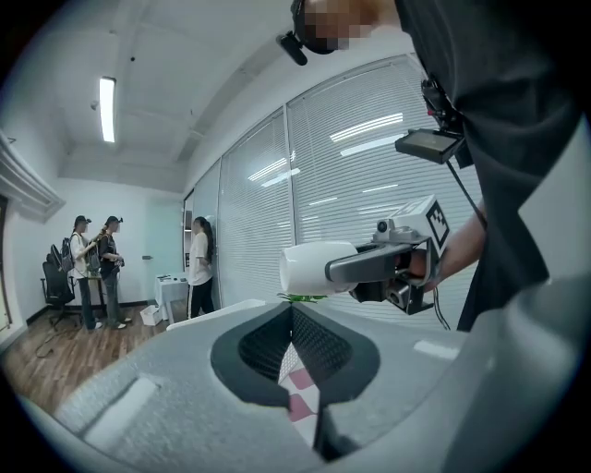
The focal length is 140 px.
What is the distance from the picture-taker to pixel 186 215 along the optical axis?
9.142ft

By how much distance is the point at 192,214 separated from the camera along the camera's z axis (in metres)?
2.293

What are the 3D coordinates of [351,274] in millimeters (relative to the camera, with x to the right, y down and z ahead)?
(61, 42, 136)

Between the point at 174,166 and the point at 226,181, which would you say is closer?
the point at 226,181

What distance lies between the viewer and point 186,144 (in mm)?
2479

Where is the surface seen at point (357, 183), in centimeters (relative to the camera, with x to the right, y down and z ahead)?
(34.6, -27.0, 67.6)

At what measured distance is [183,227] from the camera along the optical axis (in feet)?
9.182

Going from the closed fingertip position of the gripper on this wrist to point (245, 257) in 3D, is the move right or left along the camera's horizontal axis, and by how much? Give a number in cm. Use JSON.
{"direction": "left", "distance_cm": 43.3}

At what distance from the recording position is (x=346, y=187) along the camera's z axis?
71.3 centimetres

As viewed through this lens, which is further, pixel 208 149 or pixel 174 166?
pixel 174 166

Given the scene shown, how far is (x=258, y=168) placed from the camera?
116.5 cm

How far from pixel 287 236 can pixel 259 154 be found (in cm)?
82.7

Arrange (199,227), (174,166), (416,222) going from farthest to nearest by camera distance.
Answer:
(174,166), (199,227), (416,222)

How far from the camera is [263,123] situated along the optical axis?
3.870 feet

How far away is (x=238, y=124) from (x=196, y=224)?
4.591ft

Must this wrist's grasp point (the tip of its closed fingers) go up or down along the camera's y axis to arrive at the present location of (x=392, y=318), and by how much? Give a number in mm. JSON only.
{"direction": "down", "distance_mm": 364}

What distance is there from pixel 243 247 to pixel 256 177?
63.5 centimetres

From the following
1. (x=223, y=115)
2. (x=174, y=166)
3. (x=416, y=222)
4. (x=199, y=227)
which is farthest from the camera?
(x=174, y=166)

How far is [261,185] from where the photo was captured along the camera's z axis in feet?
3.666

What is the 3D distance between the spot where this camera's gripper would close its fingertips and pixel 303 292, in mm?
48

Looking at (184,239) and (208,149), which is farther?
(184,239)

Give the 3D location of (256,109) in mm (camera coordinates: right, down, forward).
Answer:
(-423, -1457, 1277)

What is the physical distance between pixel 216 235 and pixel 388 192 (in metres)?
1.715

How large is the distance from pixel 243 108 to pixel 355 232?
2147 mm

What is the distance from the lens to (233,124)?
1575mm

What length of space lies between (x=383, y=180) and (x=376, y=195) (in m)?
0.085

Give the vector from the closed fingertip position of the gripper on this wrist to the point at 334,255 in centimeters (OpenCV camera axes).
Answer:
(4.2, -2.8, 5.0)
